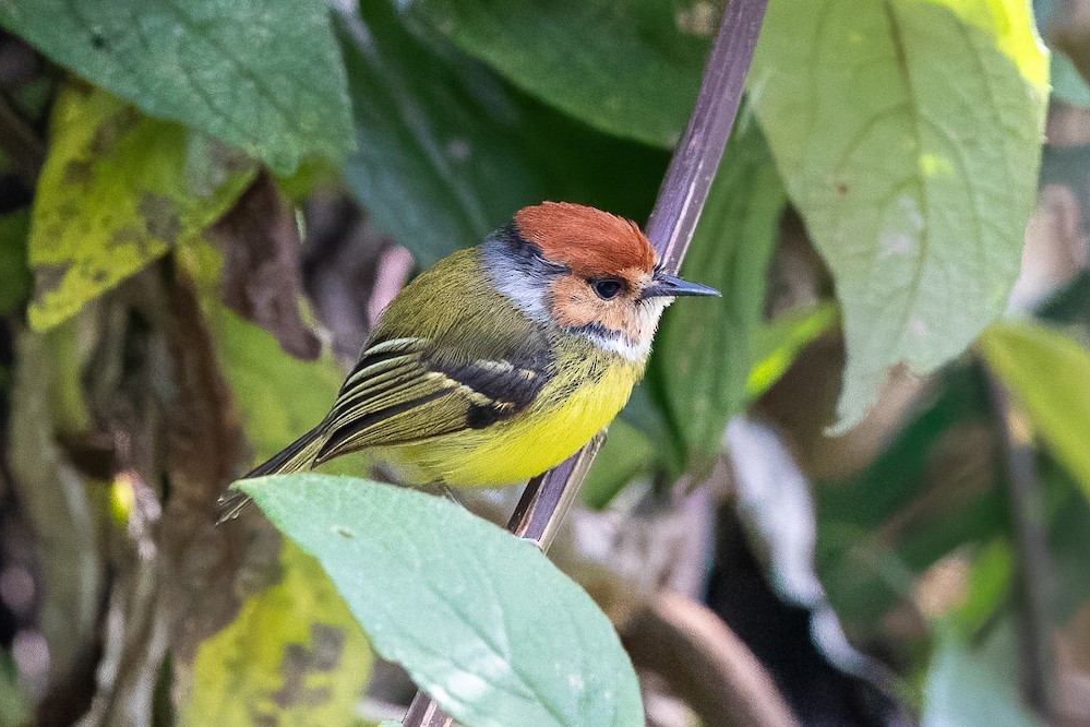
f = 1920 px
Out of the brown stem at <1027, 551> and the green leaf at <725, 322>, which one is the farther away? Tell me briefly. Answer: The brown stem, it's more distant.
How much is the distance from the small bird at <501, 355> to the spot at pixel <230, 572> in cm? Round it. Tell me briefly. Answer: Somewhere around 6 cm.
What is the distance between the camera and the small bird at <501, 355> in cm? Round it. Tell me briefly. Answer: Estimated at 33 cm.
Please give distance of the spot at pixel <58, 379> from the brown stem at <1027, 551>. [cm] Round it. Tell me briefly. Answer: Approximately 24 cm.
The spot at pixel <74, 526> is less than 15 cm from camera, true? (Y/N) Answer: N
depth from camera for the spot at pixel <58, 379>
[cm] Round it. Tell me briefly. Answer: About 33 cm.
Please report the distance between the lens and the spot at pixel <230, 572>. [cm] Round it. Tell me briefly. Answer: 31 cm.
